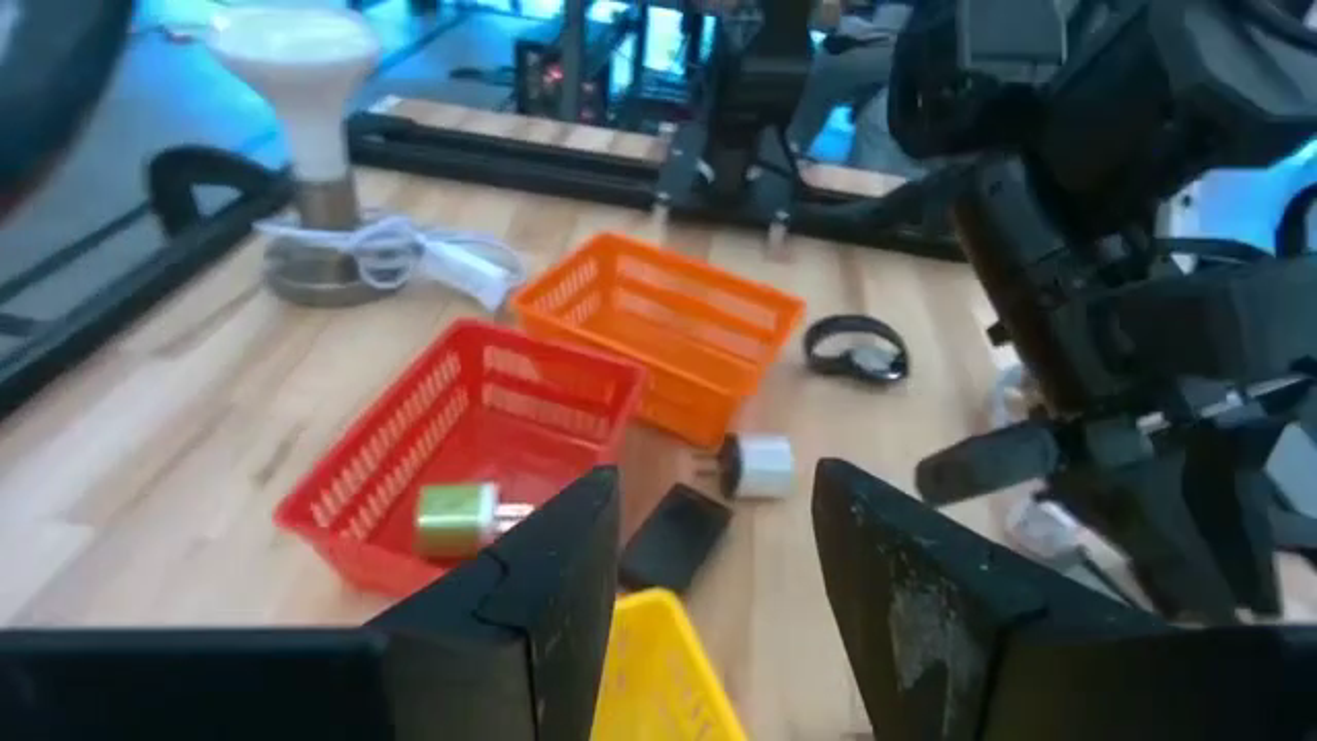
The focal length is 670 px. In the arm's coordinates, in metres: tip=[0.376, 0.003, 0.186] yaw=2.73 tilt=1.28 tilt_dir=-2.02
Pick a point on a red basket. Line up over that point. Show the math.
Red basket: at (505, 412)
Where the gripper would land: below the picture
Offset right in the picture ≈ -0.084 m
Offset up in the picture ≈ 0.225 m
Picture right, in the arm's axes = (cos(yaw), sin(yaw)) = (cos(2.73), sin(2.73)) = (-0.916, 0.400)
Picture up, in the arm's axes = (-sin(yaw), cos(yaw)) = (-0.400, -0.916)
Move = offset right × picture right + offset up × picture up = -0.084 × (-0.916, 0.400) + 0.225 × (-0.400, -0.916) = (-0.013, -0.240) m
Goal = tip + move = (0.376, 0.003) + (-0.013, -0.240) = (0.363, -0.237) m
Distance to move = √((-0.013)² + (-0.240)²) = 0.240 m
Lined up to begin with (within 0.02 m)? 0.240 ≥ 0.02, so no
